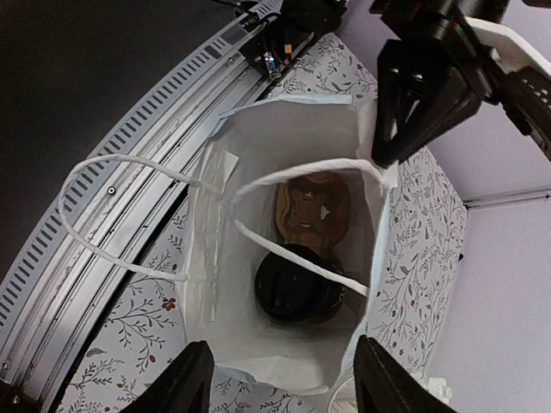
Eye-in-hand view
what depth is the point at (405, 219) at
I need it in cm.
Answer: 61.3 centimetres
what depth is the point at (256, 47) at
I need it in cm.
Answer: 45.7 centimetres
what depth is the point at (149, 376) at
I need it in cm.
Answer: 31.6 centimetres
